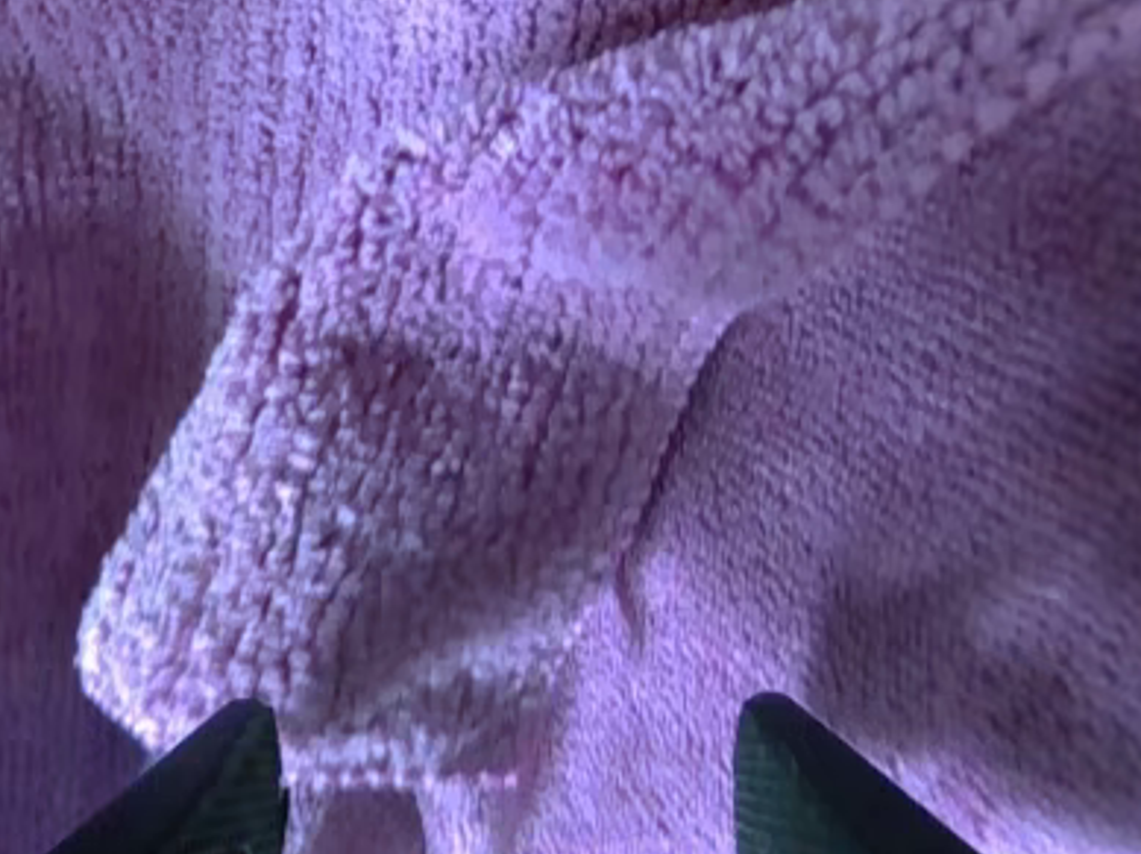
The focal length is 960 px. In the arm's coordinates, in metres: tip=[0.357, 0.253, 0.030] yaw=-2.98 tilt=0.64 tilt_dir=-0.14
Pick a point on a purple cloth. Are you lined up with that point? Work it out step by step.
Purple cloth: pixel (637, 306)
Where the gripper would land if lowered vertically: (652, 636)
Gap right in the picture ≈ 0.001 m
Gap up in the picture ≈ 0.043 m
Picture right, in the arm's axes = (cos(yaw), sin(yaw)) = (cos(-2.98), sin(-2.98)) = (-0.987, -0.161)
Picture up, in the arm's axes = (-sin(yaw), cos(yaw)) = (0.161, -0.987)
Move = gap right × picture right + gap up × picture up = 0.001 × (-0.987, -0.161) + 0.043 × (0.161, -0.987) = (0.006, -0.043) m
Target = tip + move = (0.357, 0.253) + (0.006, -0.043) = (0.363, 0.210) m
Distance to move = √(0.006² + (-0.043)²) = 0.043 m
Lined up (within 0.02 m)? 0.043 ≥ 0.02, so no
